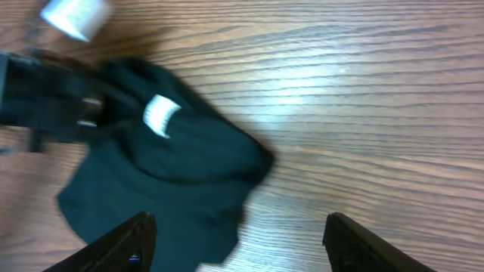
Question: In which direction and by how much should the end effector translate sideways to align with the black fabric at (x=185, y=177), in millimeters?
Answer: 62 to the left

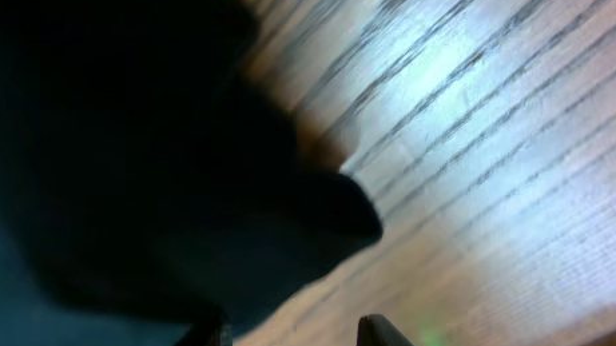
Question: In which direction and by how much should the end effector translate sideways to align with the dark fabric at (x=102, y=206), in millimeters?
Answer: 47 to the left

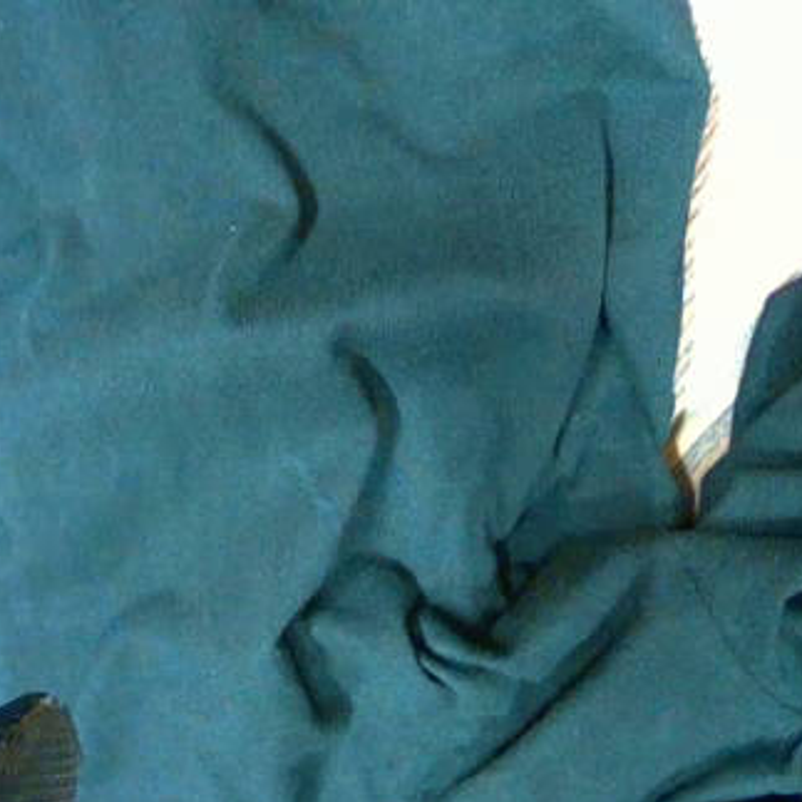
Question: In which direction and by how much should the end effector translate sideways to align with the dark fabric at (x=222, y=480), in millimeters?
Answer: 67 to the left

